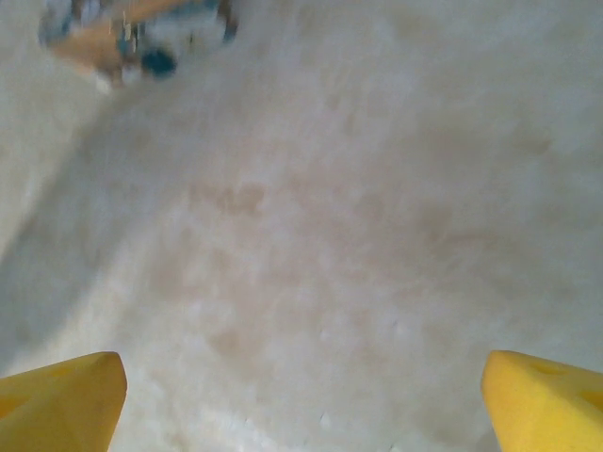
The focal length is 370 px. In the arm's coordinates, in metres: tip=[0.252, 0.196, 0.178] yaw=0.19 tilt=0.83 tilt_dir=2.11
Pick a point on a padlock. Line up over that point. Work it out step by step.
Padlock: at (94, 40)
Where the gripper would land: (389, 357)
Offset right in the picture ≈ -0.236 m
Offset up in the picture ≈ 0.276 m
Picture right, in the arm's axes = (cos(yaw), sin(yaw)) = (cos(0.19), sin(0.19)) = (0.982, 0.189)
Picture up, in the arm's axes = (-sin(yaw), cos(yaw)) = (-0.189, 0.982)
Move = offset right * picture right + offset up * picture up = -0.236 * (0.982, 0.189) + 0.276 * (-0.189, 0.982) = (-0.284, 0.226) m
Target = tip + move = (0.252, 0.196) + (-0.284, 0.226) = (-0.032, 0.422) m
Length of the move = sqrt((-0.284)^2 + 0.226^2) = 0.363 m
Lined up before the move (within 0.02 m)? 0.363 >= 0.02, so no
